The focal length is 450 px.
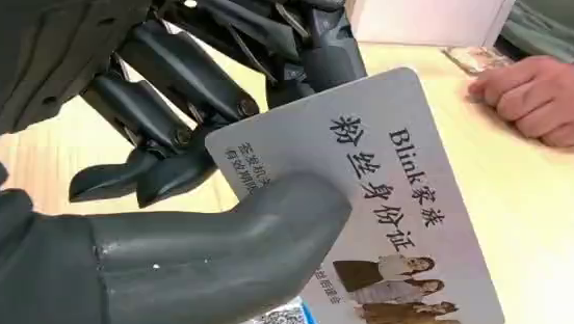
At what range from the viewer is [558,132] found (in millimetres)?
374

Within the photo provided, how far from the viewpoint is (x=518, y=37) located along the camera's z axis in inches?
25.75

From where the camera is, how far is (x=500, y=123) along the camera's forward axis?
397 mm

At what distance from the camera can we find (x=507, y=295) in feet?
0.78

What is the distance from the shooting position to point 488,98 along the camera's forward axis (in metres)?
0.41

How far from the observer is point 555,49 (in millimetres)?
633

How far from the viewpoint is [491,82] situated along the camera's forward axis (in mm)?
401

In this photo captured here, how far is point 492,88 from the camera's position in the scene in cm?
39.9

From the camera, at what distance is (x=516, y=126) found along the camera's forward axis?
39.4 cm
